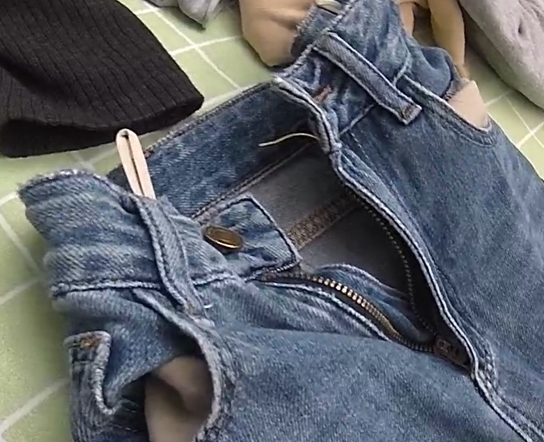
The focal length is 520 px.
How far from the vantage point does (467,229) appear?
243 millimetres

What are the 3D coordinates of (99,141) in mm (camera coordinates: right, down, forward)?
(-74, -37, 220)

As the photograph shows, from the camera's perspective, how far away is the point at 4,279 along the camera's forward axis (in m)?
0.175

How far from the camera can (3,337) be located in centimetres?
16.4

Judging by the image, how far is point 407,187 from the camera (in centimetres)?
24.0

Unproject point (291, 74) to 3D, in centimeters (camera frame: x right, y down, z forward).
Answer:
(1.0, -6.7, 22.9)

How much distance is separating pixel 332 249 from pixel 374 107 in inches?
2.75

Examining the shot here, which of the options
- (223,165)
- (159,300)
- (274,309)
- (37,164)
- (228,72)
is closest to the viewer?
(159,300)

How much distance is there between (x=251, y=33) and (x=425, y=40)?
0.531 ft

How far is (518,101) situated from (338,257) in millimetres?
279

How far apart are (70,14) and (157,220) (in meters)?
0.133

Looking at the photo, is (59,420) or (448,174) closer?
(59,420)

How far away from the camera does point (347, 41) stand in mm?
234

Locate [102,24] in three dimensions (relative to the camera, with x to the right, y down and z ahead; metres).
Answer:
(-0.078, -0.100, 0.234)

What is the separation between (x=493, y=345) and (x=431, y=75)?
0.132 meters

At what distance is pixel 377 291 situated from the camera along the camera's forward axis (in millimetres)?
216

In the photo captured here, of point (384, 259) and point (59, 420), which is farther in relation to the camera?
point (384, 259)

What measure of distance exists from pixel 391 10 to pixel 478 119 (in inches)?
2.76

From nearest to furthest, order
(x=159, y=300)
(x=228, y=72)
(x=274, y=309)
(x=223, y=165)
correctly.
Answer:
(x=159, y=300) < (x=274, y=309) < (x=223, y=165) < (x=228, y=72)

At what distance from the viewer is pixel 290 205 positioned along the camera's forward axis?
9.48 inches

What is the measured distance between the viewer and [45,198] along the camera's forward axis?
15.8 centimetres

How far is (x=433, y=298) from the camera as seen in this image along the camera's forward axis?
0.222 metres

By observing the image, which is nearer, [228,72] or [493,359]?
[493,359]
